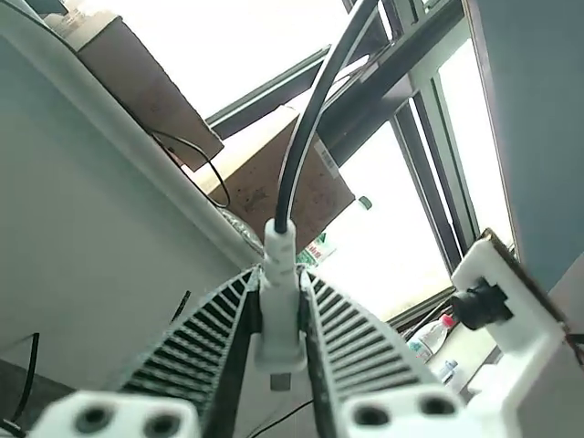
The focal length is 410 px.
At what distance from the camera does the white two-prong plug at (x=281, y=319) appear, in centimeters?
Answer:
12.3 cm
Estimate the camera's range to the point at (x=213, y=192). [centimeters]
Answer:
51.7 cm
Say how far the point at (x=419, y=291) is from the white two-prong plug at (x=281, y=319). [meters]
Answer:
1.326 m
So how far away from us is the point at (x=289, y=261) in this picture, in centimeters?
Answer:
12.0 cm
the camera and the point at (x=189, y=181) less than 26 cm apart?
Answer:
nope
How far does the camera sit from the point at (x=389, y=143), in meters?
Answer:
1.031 m
